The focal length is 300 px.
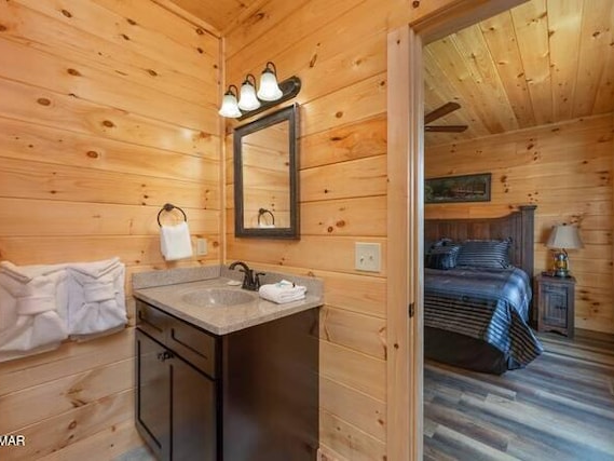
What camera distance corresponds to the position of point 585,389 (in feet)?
6.88

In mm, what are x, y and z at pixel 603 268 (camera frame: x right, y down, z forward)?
(3329, 423, 3179)

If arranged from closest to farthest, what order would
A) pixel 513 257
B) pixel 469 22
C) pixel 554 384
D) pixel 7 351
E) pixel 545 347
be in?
pixel 469 22 < pixel 7 351 < pixel 554 384 < pixel 545 347 < pixel 513 257

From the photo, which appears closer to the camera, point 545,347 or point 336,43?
point 336,43

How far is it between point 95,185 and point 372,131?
1.40m

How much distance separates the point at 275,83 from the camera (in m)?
1.46

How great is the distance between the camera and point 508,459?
4.91 feet

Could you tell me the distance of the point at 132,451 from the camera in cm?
163

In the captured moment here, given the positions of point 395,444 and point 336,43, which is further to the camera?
point 336,43

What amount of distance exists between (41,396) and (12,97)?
4.40ft

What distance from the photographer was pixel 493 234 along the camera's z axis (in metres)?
3.90

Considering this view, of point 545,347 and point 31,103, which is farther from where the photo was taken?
point 545,347

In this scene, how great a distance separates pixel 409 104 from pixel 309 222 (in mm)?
686

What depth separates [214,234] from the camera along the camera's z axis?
201 centimetres

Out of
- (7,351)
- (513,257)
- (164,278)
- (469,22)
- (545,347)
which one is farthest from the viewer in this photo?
(513,257)

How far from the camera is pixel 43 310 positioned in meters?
1.29

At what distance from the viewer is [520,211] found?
3683 mm

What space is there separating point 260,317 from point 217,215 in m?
1.08

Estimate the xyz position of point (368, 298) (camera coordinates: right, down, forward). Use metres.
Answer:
(0.26, 0.28, 1.22)

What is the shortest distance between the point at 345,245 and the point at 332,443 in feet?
2.97

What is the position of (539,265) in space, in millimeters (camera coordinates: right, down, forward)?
(2910, 432, 3585)

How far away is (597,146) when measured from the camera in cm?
323

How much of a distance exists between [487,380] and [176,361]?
228cm
